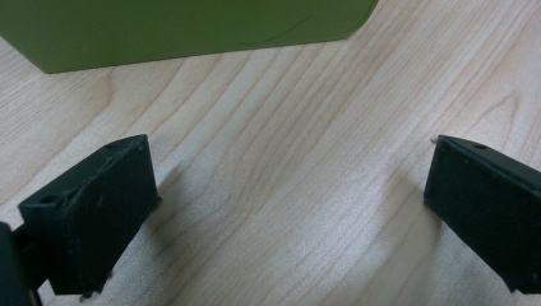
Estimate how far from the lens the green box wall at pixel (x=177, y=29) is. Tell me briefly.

10.6 centimetres or so.

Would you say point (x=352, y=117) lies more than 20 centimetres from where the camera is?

Nope.

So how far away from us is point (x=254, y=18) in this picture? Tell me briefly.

Close to 10.6 centimetres.

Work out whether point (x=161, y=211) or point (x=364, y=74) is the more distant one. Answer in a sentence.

Point (x=364, y=74) is more distant.

